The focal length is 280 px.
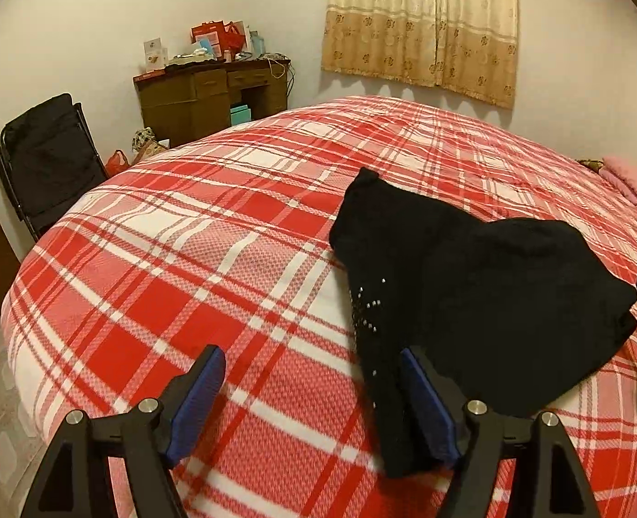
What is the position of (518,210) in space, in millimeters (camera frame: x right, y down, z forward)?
(269, -68, 305)

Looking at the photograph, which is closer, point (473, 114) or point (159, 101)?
point (159, 101)

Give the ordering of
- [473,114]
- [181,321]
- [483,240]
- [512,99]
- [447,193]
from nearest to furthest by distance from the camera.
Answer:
[181,321] → [483,240] → [447,193] → [512,99] → [473,114]

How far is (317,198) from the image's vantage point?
0.831 ft

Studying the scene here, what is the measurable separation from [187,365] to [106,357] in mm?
51

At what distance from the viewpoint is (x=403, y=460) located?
9.2 cm

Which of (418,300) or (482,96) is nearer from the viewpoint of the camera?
(418,300)

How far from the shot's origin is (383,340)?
0.123 meters

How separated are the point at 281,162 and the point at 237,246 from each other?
0.165m

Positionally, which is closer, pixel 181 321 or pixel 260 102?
pixel 181 321

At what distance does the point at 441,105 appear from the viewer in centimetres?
180.3

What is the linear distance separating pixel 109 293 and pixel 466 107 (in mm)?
2354

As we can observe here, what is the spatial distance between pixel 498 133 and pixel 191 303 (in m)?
1.159

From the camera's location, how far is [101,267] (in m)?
0.158

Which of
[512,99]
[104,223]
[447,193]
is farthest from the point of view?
[512,99]

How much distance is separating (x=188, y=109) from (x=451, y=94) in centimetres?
184.8

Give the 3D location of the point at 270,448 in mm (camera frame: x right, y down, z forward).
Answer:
(-21, 83, 102)

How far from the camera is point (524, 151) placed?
696 millimetres

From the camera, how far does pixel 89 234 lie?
183 mm

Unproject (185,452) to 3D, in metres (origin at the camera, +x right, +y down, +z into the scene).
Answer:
(-0.037, 0.054, 0.059)

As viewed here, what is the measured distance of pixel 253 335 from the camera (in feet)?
0.462

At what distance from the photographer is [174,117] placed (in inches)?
55.82

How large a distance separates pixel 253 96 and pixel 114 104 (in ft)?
3.509
